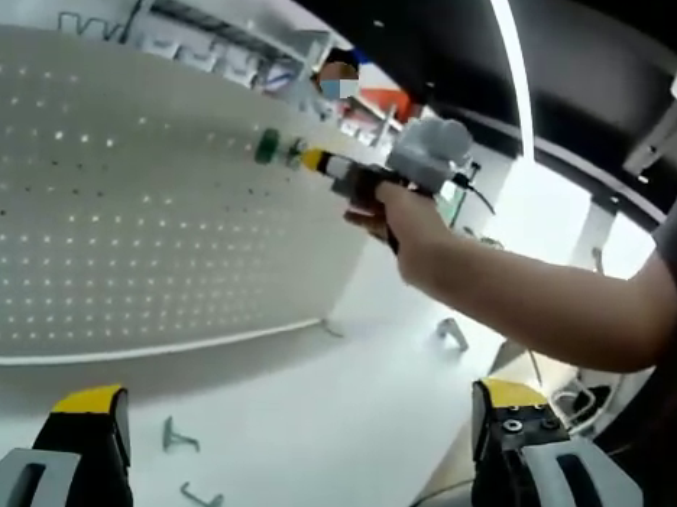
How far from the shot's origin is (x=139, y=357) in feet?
1.12

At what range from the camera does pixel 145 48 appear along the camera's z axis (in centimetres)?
133.6

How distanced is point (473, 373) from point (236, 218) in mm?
710

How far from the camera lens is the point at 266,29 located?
2.39 metres

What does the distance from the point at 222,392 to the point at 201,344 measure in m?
0.09

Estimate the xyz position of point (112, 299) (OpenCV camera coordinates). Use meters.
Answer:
(-0.257, 0.056, 0.281)

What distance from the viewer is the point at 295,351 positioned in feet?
1.74

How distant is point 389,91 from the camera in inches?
163.94

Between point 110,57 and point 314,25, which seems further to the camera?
point 314,25

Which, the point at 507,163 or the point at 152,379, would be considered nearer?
the point at 152,379

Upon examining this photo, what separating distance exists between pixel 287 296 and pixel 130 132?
376 millimetres

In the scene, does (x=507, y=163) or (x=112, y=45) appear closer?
(x=112, y=45)

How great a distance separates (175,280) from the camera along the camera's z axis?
34.1 centimetres

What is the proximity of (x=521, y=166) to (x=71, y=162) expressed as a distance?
5985mm

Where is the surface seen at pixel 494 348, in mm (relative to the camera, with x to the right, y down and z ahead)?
(552, 330, 943)

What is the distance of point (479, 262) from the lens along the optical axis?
23.8 centimetres

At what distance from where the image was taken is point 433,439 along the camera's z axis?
44.3 centimetres
